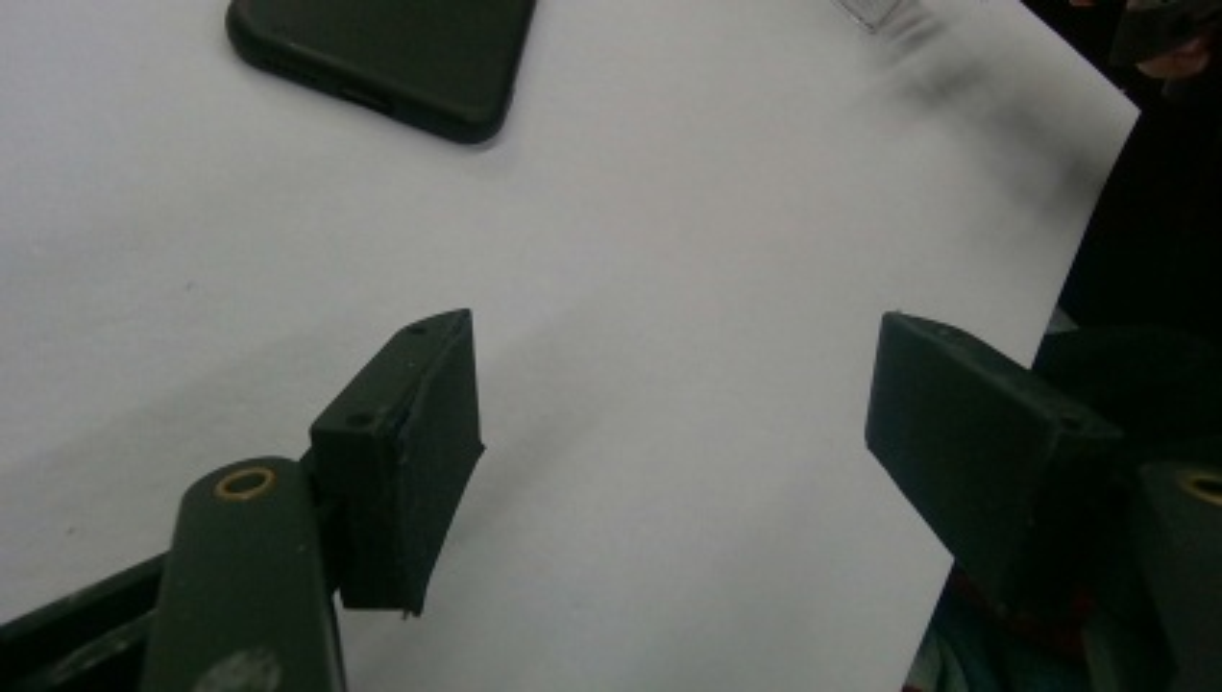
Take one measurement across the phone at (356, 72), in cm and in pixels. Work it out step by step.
Real size: about 7.2 cm
Edge pixels: (266, 72), (517, 72)
Size in pixels = 517 - 266 = 251 px
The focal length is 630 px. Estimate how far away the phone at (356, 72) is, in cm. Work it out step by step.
Distance = focal length * real size / size in pixels = 630 * 7.2 / 251 = 18.1 cm
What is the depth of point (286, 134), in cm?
16.6
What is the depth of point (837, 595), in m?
0.17
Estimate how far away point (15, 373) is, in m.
0.12
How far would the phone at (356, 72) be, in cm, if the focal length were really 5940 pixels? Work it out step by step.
Distance = focal length * real size / size in pixels = 5940 * 7.2 / 251 = 170.4 cm
